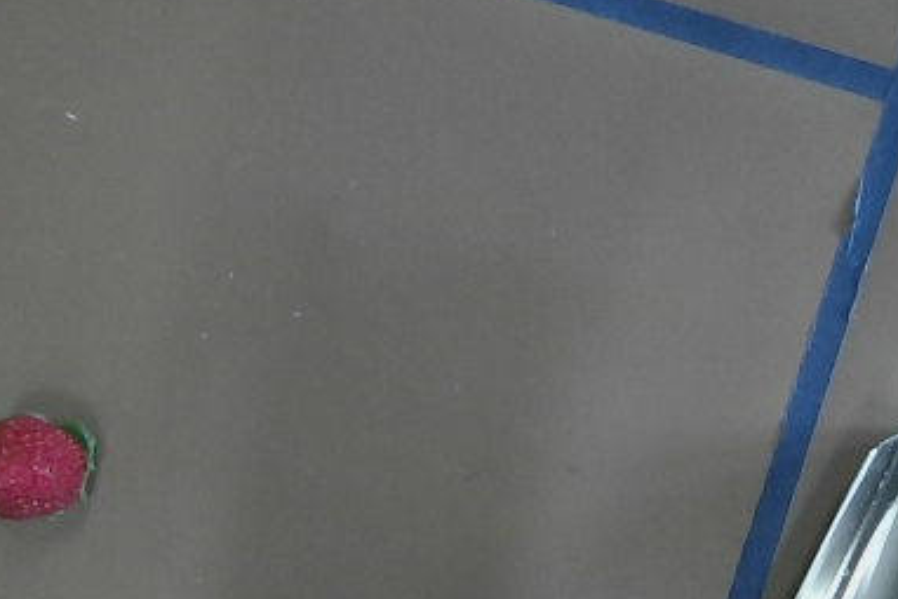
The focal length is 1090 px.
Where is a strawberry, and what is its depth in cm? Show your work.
Pixel: (31, 463)
Opposite edges: (14, 518), (43, 419)
Size in pixels = √((43 - 14)² + (518 - 419)²) = 103 px
Physical size ≈ 3.0 cm
Distance = focal length × physical size / size in pixels = 1090 × 3.0 / 103 = 31.7 cm
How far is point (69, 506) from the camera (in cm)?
33.8
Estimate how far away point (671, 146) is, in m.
0.330
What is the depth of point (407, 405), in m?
0.337
